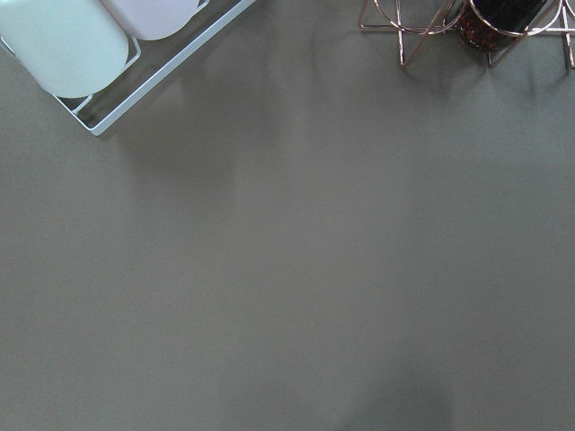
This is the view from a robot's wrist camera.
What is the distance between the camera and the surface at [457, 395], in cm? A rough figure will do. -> 37cm.
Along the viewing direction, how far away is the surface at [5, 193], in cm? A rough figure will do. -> 38cm.
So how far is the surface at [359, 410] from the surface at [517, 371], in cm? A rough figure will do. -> 15cm.
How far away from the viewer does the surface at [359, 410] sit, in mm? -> 365mm.
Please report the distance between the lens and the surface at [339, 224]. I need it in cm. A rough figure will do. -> 39cm.
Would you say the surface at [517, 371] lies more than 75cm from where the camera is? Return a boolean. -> False
